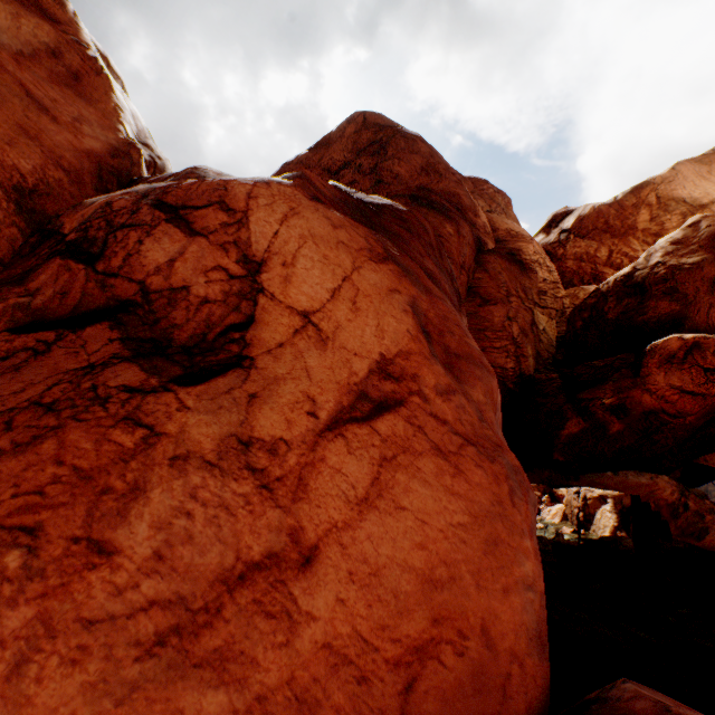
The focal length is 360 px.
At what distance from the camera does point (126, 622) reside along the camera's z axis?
14.1 ft

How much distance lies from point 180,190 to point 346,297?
17.4 feet

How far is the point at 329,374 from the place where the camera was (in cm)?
745

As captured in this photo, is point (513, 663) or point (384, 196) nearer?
point (513, 663)

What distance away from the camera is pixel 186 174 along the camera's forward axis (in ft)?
34.9

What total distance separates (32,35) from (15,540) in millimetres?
18154

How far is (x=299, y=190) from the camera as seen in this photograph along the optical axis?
9.96 meters

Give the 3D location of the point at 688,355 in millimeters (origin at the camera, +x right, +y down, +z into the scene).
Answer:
(14485, -73, 15633)

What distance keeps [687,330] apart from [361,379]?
1827cm

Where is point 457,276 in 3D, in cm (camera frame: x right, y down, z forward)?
(610, -494, 2180)

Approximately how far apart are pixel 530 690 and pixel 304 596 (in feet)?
16.6

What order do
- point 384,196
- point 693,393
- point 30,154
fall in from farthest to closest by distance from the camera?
point 384,196
point 693,393
point 30,154

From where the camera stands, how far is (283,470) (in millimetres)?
5852

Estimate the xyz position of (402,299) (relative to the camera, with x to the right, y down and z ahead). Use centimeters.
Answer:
(115, -146, 909)

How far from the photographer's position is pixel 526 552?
7961 millimetres

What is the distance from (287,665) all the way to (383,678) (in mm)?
1587

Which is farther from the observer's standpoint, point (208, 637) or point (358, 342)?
point (358, 342)

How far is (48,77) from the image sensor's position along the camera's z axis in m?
12.9

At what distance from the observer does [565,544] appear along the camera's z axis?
28.2 m

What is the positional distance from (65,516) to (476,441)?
7.67 m

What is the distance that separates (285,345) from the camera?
764cm

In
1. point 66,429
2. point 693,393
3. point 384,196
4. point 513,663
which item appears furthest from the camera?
point 384,196
